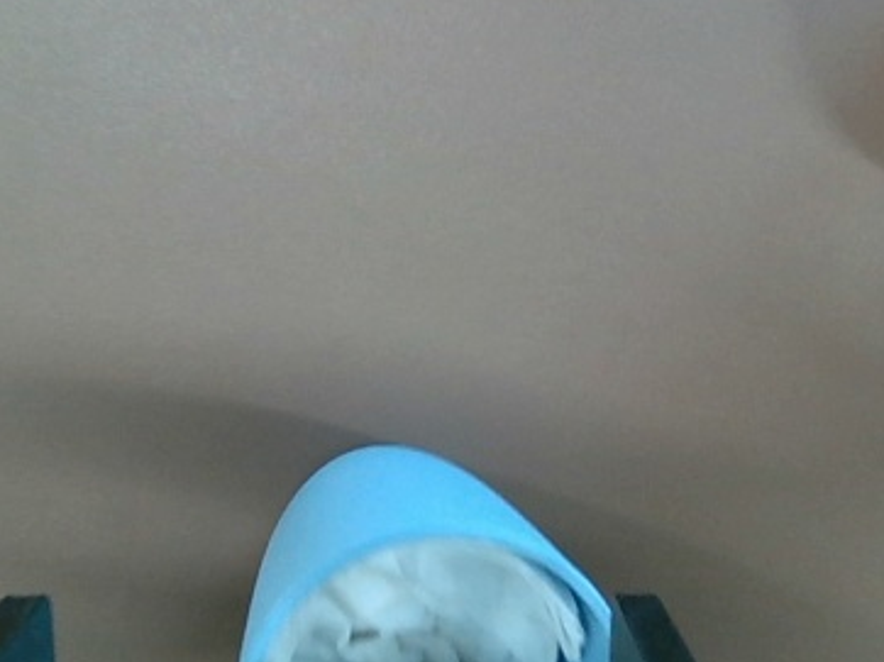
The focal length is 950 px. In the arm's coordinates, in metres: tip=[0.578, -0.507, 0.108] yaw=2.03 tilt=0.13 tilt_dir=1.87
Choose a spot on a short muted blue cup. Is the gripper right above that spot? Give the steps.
Short muted blue cup: pixel (382, 497)
Where the gripper would land: (326, 559)
Offset right in the picture: about 0.015 m
Offset up in the picture: about -0.001 m
Picture right, in the arm's axes = (cos(yaw), sin(yaw)) = (cos(2.03), sin(2.03)) = (-0.443, 0.896)
Picture up, in the arm's axes = (-sin(yaw), cos(yaw)) = (-0.896, -0.443)
Move = offset right * picture right + offset up * picture up = 0.015 * (-0.443, 0.896) + (-0.001) * (-0.896, -0.443) = (-0.006, 0.014) m
Goal = tip + move = (0.578, -0.507) + (-0.006, 0.014) = (0.572, -0.493) m
Length of the move = sqrt((-0.006)^2 + 0.014^2) = 0.015 m
Lined up (within 0.02 m)? 0.015 < 0.02, so yes
